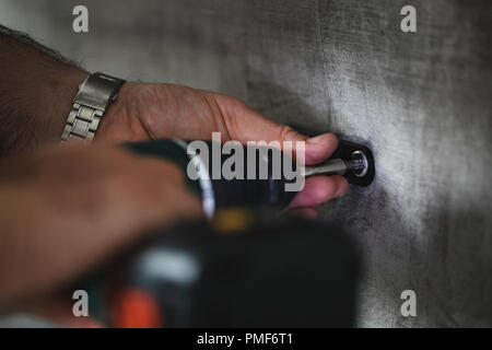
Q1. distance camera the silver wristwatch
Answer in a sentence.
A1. The z-distance from the camera to the silver wristwatch is 0.724 meters.

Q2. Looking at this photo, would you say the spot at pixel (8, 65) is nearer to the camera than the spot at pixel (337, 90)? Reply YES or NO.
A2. NO.

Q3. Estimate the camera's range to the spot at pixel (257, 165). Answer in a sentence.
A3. The estimated depth of the spot at pixel (257, 165) from the camera is 0.594 meters.

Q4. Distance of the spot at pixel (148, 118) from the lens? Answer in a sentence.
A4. In camera coordinates, the spot at pixel (148, 118) has a depth of 0.728 meters.

